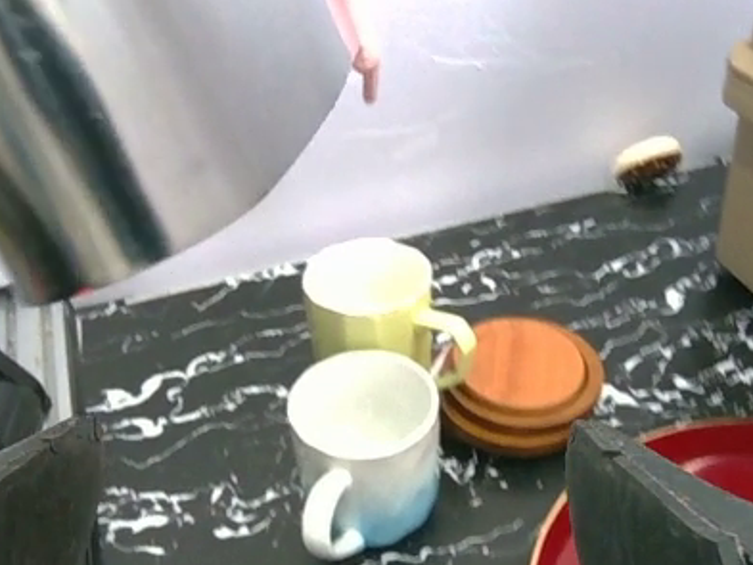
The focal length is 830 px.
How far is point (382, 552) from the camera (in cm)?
50.4
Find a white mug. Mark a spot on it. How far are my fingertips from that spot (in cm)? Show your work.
Where the fingertips would meet: pixel (327, 440), depth: about 14.9 cm
White mug: pixel (361, 405), depth: about 48.8 cm
Forward = object depth - fingertip depth = 48.8 - 14.9 = 33.9 cm
Right of the fingertips: about 0.2 cm
Down from the fingertips: about 1.9 cm
Distance = sqrt(forward^2 + right^2 + down^2) = sqrt(33.9^2 + 0.2^2 + 1.9^2) = 34.0 cm
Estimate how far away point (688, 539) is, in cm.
9.4
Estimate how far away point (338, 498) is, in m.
0.44
